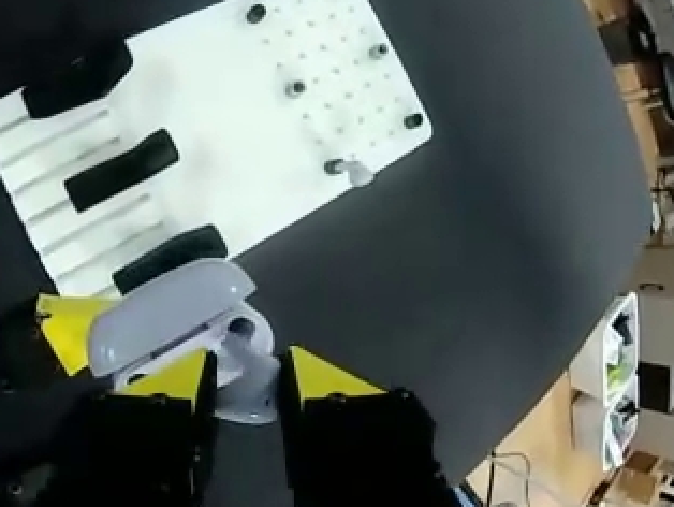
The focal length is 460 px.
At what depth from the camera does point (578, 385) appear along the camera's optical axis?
1539 mm

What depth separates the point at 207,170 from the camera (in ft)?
0.898

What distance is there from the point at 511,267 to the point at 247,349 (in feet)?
1.176

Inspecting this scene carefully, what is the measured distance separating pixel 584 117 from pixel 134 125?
48.9cm

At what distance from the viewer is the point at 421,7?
0.351 meters

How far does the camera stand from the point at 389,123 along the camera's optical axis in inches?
13.17

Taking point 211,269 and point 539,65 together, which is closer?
point 211,269

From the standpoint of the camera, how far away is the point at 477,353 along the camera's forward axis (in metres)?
0.402

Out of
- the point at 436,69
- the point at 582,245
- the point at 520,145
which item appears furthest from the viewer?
the point at 582,245

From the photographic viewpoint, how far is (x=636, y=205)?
0.547 m

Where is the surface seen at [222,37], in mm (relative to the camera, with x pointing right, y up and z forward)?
(-74, 143, 270)

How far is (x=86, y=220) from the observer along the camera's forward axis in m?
0.240

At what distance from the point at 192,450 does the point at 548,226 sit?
444 mm

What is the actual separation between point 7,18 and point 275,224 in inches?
9.12

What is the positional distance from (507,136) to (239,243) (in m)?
0.275

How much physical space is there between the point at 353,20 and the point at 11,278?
0.304m

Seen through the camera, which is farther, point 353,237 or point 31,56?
point 353,237

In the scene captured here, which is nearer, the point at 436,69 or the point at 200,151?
the point at 200,151

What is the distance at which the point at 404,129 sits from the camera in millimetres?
341

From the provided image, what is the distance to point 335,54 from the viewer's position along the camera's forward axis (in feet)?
1.019

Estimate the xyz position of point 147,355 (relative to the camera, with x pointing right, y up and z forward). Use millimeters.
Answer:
(-47, -27, 106)

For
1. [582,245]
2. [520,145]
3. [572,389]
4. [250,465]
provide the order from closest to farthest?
[250,465] < [520,145] < [582,245] < [572,389]

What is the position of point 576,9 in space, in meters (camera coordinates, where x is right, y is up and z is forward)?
(0.331, 0.300, 0.475)
